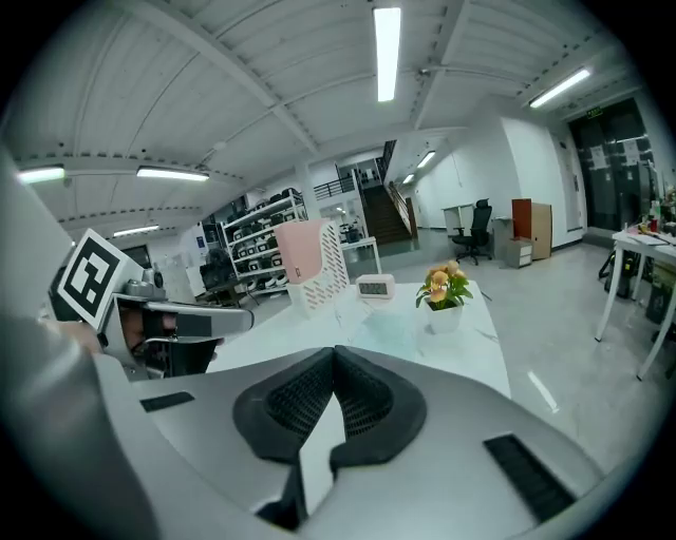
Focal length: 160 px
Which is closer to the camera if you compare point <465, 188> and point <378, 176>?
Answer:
point <465, 188>
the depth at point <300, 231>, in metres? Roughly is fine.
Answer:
around 0.5 m
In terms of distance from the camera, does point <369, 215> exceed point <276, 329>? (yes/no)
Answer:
yes
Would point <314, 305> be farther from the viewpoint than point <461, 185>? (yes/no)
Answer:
no
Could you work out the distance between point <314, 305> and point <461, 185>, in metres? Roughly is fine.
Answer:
around 4.3 m
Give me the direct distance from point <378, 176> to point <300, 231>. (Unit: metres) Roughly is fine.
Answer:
around 4.8 m
